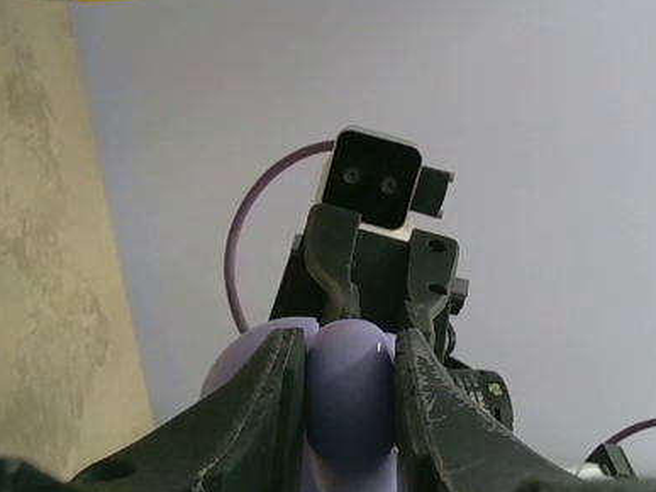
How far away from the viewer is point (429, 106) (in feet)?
2.50

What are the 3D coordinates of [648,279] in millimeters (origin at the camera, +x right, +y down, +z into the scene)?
(410, 43, 810)

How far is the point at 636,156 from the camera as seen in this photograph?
79.2 cm

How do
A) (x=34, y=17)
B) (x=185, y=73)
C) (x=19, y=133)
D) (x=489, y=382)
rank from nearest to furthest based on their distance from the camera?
(x=489, y=382), (x=19, y=133), (x=34, y=17), (x=185, y=73)

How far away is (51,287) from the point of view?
0.56 m

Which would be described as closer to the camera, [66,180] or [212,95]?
[66,180]

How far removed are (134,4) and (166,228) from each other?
0.25m

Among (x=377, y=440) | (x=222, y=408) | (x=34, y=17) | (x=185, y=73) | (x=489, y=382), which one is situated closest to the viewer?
(x=222, y=408)

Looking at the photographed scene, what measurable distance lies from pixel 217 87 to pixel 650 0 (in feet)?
1.75

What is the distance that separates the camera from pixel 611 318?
81.3 cm

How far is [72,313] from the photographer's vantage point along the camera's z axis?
589mm

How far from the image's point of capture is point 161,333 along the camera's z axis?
76.6 cm

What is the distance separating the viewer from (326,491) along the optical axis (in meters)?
0.14

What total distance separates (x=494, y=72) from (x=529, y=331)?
32.1 centimetres

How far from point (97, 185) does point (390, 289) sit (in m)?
0.51

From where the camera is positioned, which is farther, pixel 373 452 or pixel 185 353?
pixel 185 353

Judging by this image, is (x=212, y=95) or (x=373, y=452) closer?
(x=373, y=452)

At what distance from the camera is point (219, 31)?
0.74m

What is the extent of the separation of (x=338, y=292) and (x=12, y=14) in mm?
488

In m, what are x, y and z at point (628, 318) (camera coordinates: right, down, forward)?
(0.384, 0.092, 0.815)

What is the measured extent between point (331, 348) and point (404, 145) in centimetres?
18.9

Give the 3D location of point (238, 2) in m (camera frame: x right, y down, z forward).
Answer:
(-0.099, -0.271, 0.737)

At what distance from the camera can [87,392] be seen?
0.59 meters
